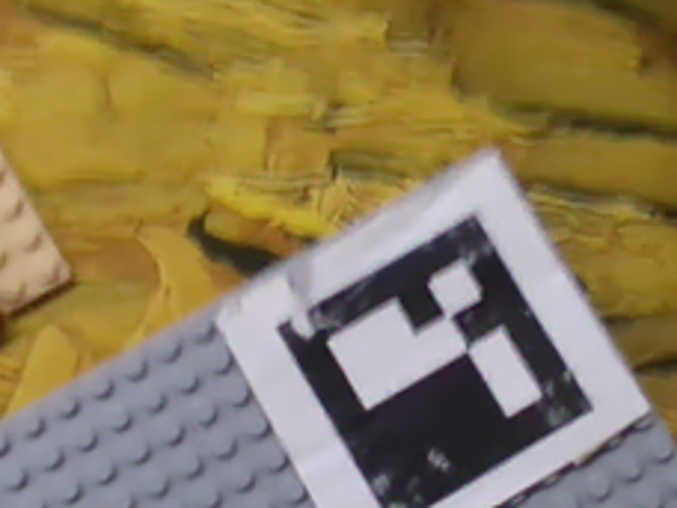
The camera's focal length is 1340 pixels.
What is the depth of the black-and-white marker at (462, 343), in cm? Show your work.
Physical size ≈ 7.1 cm
Edge pixels: (285, 446), (574, 280)
Size in the image = √((574 - 285)² + (446 - 280)²) = 333 px
Distance = focal length · physical size / size in the image = 1340 · 7.1 / 333 = 28.6 cm
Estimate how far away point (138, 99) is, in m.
0.292
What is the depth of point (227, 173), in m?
0.291
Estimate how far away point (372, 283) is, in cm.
28.6
